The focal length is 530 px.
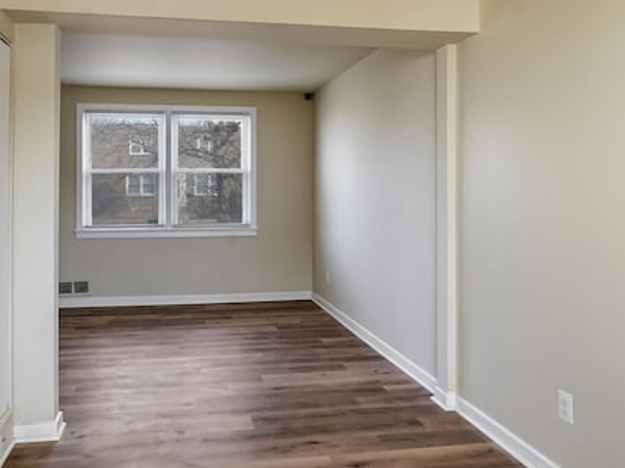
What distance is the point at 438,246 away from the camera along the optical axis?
10.8ft

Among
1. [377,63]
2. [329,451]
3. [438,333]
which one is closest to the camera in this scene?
[329,451]

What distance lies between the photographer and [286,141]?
6.26 m

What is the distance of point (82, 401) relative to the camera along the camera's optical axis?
326 cm

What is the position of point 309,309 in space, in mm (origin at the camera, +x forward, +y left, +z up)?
(5958, 38, -834)

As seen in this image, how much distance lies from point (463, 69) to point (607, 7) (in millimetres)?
1048

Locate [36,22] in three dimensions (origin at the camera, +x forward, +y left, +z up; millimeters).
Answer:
(2567, 1391, 1068)

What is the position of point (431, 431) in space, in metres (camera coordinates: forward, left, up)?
(2.95, -0.64, -1.06)

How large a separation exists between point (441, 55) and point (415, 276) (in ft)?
4.79

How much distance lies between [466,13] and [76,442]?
10.1 ft

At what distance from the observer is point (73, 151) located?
18.8 ft

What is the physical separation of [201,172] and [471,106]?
3.80 metres

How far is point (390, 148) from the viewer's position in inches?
160

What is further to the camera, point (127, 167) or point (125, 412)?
point (127, 167)

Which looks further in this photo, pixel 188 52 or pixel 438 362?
pixel 188 52

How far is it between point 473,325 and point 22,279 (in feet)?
7.95

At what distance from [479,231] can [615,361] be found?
1027mm

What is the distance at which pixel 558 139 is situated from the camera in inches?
92.0

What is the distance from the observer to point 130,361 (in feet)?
13.3

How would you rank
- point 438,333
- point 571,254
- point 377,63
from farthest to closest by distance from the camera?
1. point 377,63
2. point 438,333
3. point 571,254

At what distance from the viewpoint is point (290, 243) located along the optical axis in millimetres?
6390

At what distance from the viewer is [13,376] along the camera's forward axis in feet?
8.73

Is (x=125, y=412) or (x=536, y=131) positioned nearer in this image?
(x=536, y=131)
